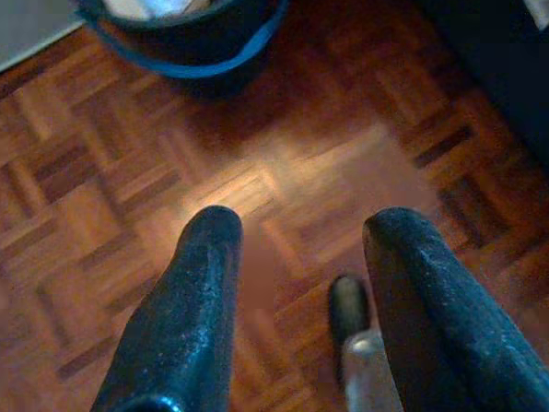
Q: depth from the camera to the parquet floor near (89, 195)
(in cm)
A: approx. 73.2 cm
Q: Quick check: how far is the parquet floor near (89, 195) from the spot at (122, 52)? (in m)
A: approx. 0.345 m
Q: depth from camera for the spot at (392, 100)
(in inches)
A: approx. 29.0 in
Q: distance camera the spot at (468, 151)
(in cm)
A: approx. 70.9 cm
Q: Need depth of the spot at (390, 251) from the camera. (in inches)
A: approx. 3.3 in
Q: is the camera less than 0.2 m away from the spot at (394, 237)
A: yep
